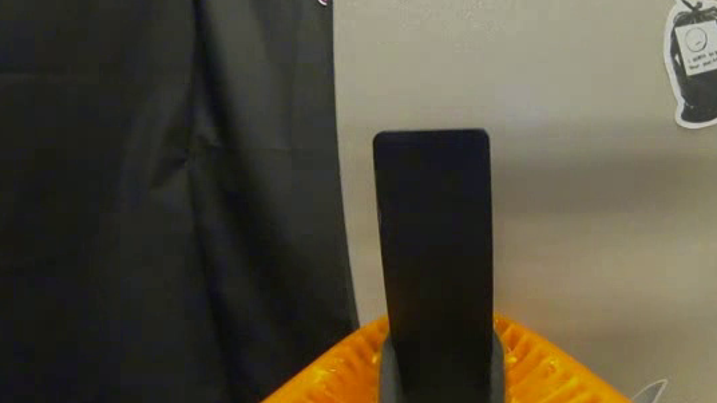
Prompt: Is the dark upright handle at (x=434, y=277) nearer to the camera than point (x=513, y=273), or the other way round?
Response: the dark upright handle at (x=434, y=277)

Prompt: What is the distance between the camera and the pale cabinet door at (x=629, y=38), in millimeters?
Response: about 117 millimeters

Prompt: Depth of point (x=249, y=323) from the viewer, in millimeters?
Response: about 1071 millimeters

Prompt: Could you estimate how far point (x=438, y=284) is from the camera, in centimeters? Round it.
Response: about 13 centimeters

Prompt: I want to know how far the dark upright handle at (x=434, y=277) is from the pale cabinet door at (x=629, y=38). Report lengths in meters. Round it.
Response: about 0.11 meters

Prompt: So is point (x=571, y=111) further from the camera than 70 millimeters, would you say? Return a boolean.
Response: true

